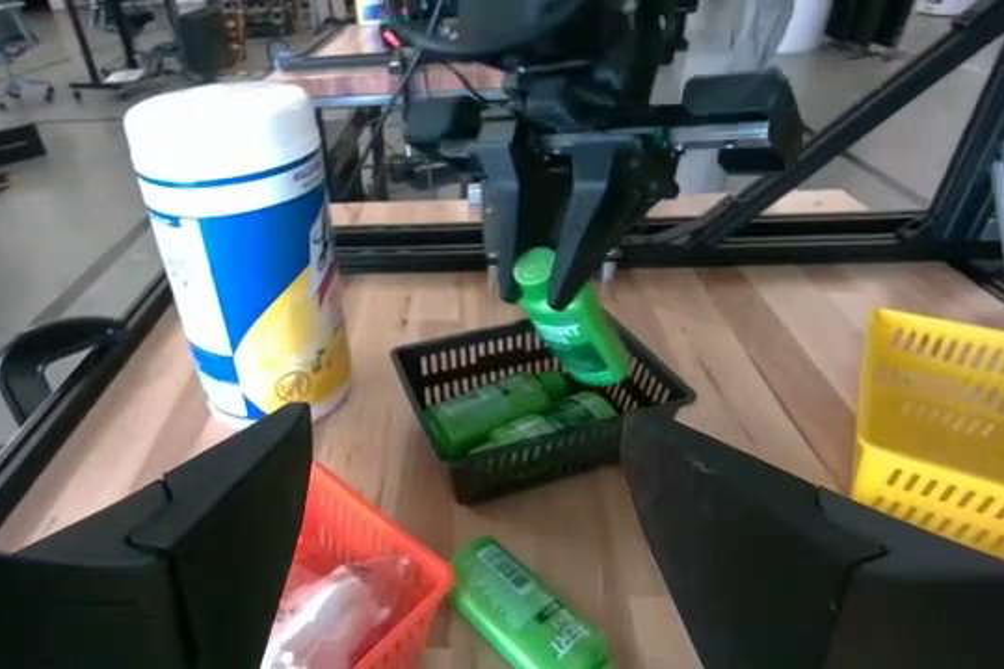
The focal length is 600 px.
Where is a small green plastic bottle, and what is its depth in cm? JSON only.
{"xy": [571, 333], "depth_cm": 29.2}
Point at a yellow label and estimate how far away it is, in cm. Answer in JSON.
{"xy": [289, 350], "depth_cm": 38.7}
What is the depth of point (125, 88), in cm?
516.3
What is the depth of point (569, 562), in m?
0.32
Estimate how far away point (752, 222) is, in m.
0.60
